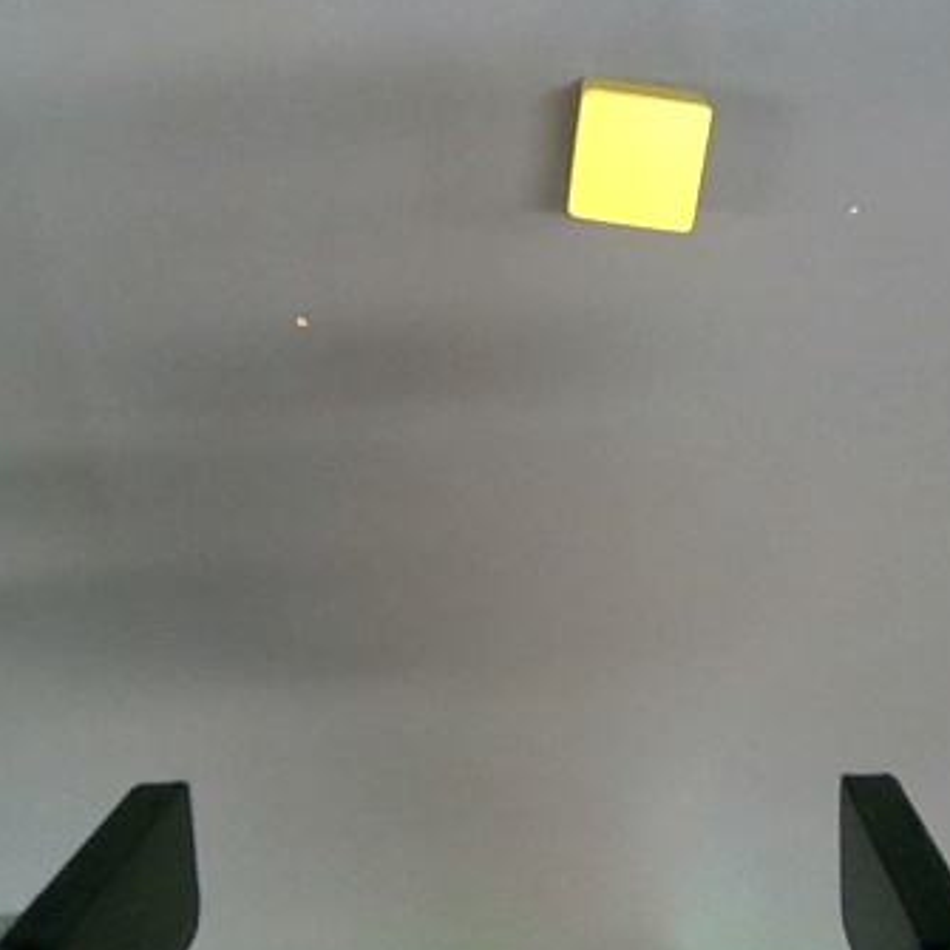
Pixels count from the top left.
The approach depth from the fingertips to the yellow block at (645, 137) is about 28 centimeters.
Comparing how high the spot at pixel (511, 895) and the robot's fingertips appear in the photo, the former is lower.
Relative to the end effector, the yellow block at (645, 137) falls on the right.
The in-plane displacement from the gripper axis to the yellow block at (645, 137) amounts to 3 centimeters right and 13 centimeters up.
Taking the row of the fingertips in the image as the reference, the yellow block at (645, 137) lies above it.
